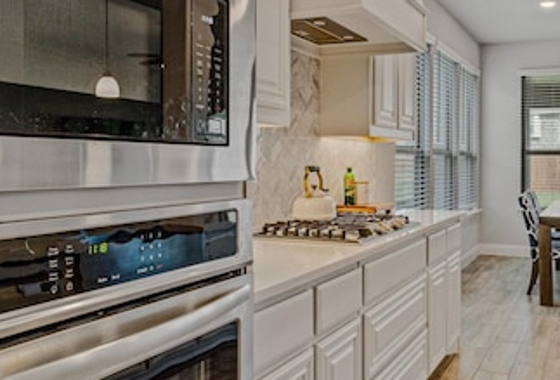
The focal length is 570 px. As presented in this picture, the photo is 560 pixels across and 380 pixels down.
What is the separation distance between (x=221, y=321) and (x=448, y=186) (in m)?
5.00

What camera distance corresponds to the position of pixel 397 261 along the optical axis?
2372 mm

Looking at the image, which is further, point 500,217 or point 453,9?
point 500,217

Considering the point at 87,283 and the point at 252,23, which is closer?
the point at 87,283

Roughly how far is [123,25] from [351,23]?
156cm

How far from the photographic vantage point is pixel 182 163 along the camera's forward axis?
111 centimetres

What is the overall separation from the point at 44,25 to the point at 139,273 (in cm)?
43

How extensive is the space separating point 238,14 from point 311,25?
4.31 feet

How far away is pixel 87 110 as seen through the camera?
924 mm

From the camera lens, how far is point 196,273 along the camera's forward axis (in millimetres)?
1163

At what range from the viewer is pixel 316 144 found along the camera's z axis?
124 inches

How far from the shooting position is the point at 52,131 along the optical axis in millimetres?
871

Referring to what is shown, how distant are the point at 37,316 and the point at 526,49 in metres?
7.10

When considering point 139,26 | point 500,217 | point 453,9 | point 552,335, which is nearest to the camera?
point 139,26

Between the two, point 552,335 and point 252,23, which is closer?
point 252,23

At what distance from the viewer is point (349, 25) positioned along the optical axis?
241 cm

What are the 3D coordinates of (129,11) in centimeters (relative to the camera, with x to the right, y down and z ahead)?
(-25, -30, 99)

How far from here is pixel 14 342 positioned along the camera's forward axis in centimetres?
84

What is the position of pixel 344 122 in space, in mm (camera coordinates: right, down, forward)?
(359, -371, 3067)

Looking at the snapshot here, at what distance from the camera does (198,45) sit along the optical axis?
3.72 feet

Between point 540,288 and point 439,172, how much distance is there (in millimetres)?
1551

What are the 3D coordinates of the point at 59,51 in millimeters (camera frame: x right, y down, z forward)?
(-315, -204, 884)

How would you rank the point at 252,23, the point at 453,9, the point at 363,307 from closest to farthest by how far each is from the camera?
the point at 252,23, the point at 363,307, the point at 453,9
